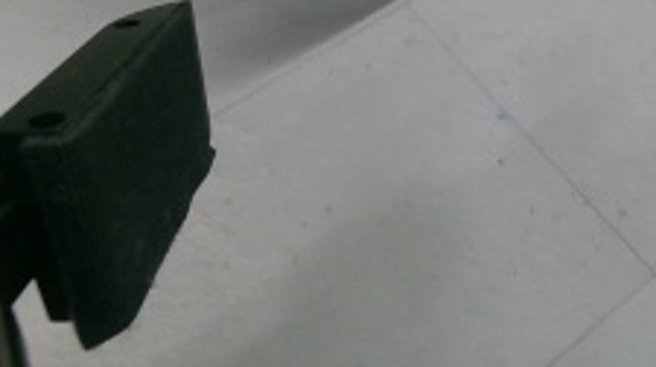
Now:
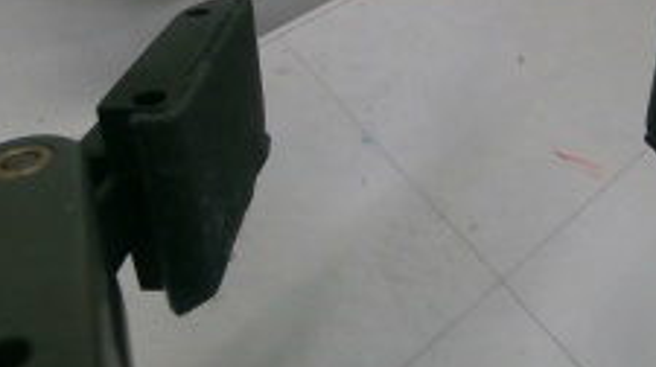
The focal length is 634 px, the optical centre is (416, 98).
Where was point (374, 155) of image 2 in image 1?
[511, 133]
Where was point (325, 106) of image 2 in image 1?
[456, 79]
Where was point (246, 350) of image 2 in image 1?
[387, 339]
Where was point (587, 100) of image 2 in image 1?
out of view
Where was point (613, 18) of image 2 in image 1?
out of view
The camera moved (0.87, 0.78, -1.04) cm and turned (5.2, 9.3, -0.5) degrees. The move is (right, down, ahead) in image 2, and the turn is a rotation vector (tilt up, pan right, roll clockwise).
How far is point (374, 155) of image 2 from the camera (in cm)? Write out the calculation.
Same point in image 1: (511, 133)
Lens distortion: small
Without the rotation = (511, 133) rotated by (-5.2, -9.3, 0.5) degrees = (407, 191)
Shift in y = 191 - 155 = 36 px
Pixels from centre = 191 - 98 = 93 px
Depth = (focal length × move down - pixels from centre × move ahead) / shift = (634 × 0.78 - 93 × (-1.04)) / 36 = (494.52 - (-96.72)) / 36 = 591.24 / 36 = 16.4 cm
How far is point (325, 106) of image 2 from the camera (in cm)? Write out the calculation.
Same point in image 1: (456, 79)
Lens distortion: small
Without the rotation = (456, 79) rotated by (-5.2, -9.3, 0.5) degrees = (353, 137)
Shift in y = 137 - 106 = 31 px
Pixels from centre = 137 - 98 = 39 px
Depth = (focal length × move down - pixels from centre × move ahead) / shift = (634 × 0.78 - 39 × (-1.04)) / 31 = (494.52 - (-40.56)) / 31 = 535.08 / 31 = 17.3 cm
